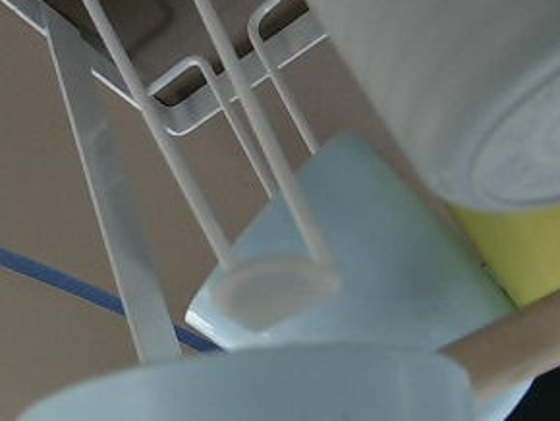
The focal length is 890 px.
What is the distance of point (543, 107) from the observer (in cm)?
13.0

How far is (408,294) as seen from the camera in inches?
9.13

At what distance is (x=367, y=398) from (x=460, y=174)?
46 mm

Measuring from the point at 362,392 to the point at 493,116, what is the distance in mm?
45

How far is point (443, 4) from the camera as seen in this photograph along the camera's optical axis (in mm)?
131

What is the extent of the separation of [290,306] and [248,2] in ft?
0.587

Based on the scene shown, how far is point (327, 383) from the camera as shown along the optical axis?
10.7cm

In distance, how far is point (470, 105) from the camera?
13.0 centimetres

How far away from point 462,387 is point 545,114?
0.133 feet

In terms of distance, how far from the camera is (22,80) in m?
0.309

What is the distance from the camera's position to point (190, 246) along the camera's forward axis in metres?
0.424

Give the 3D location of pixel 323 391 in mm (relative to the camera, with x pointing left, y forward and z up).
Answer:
(-5, 107, -22)

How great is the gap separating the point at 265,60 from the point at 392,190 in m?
0.099

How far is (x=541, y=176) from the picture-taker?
0.486ft

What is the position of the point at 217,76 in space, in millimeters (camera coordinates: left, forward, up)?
(24, 339, 50)

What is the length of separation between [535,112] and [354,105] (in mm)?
251

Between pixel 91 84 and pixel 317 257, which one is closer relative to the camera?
pixel 317 257

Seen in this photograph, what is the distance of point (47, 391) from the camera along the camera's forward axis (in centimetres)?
49.1

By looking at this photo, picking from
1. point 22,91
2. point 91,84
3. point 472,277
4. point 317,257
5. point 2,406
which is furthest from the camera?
point 2,406

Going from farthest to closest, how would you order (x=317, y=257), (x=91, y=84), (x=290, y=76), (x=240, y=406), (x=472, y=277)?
(x=290, y=76), (x=91, y=84), (x=472, y=277), (x=317, y=257), (x=240, y=406)

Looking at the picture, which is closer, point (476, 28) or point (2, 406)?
point (476, 28)

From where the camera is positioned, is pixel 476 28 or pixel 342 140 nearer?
pixel 476 28

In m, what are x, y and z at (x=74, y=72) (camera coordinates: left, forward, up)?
(0.064, 0.277, 0.043)
